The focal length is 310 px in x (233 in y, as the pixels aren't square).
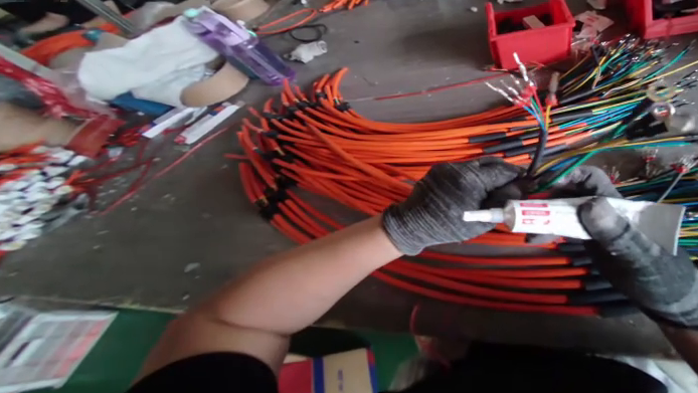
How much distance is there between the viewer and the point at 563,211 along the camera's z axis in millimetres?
171

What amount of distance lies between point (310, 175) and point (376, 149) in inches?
5.43

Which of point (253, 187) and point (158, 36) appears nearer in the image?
point (253, 187)

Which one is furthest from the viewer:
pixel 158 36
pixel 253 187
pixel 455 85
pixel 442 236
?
pixel 158 36

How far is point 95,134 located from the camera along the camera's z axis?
3.921 feet

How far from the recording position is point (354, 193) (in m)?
0.556

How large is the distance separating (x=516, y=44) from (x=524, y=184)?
0.476 metres

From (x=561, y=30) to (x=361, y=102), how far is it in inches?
18.03

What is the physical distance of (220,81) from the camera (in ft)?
3.137

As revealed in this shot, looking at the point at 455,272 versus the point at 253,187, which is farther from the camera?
the point at 253,187

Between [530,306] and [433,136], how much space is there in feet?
1.122

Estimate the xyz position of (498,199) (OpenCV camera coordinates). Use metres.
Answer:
(0.118, 0.006, 0.239)

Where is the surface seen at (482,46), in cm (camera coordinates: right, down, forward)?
(30.5, -47.6, 63.7)

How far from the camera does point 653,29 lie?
37.7 centimetres

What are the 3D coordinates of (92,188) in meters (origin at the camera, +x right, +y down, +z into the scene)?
(-0.638, -0.049, 1.057)

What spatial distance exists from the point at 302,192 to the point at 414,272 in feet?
0.986

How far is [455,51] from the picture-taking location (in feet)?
2.183

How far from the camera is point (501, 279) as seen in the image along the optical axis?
1.293ft

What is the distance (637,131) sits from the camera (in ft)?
1.217

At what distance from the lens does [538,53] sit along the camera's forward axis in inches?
19.20

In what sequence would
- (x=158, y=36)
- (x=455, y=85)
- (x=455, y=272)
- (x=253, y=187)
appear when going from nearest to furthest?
(x=455, y=272) → (x=455, y=85) → (x=253, y=187) → (x=158, y=36)

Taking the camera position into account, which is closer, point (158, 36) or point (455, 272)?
point (455, 272)

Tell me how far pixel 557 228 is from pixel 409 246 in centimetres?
12.5
